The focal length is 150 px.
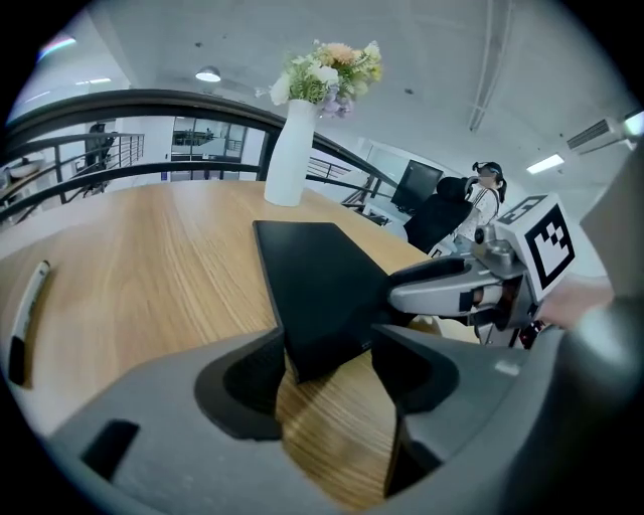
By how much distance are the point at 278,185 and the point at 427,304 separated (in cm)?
35.4

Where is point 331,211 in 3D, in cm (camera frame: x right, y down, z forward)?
(1.2, -12.8, 44.3)

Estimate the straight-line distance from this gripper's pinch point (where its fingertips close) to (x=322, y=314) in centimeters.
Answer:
1.4

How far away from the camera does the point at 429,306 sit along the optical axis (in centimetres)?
12.1

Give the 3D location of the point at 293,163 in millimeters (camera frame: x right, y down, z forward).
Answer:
(-77, -204, 306)

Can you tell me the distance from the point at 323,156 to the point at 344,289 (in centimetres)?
581.8

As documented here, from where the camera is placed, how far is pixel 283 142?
27.9 cm

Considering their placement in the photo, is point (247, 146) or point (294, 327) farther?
point (247, 146)

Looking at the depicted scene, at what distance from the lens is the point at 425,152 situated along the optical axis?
11.039ft

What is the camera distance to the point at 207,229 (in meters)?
0.184

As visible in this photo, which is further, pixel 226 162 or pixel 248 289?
pixel 226 162

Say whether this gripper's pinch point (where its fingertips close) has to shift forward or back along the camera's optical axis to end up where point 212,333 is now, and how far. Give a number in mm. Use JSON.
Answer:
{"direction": "back", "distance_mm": 18}

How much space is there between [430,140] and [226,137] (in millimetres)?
6717

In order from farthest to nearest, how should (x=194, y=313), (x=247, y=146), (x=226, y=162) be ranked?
(x=247, y=146) > (x=226, y=162) > (x=194, y=313)

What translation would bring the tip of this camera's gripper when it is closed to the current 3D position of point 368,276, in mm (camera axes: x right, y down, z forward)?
(34, -31, 42)

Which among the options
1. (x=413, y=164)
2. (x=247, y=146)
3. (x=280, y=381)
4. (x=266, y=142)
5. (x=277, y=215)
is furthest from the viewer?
(x=247, y=146)

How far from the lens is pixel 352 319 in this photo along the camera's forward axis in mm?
116

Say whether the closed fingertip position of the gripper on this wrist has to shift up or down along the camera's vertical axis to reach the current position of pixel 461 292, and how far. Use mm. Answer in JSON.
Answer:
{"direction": "up", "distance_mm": 22}

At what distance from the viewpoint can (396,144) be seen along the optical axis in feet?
12.039

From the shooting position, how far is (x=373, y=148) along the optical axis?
13.941 feet

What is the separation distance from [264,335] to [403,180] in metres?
1.645

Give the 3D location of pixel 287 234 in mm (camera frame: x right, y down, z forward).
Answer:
(-46, -22, 168)

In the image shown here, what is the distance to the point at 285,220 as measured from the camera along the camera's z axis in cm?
29.0

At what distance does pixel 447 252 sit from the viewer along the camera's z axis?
3.074 ft

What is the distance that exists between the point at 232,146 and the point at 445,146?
704.5cm

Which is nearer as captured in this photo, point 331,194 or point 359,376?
point 359,376

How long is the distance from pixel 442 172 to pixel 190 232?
1.638 meters
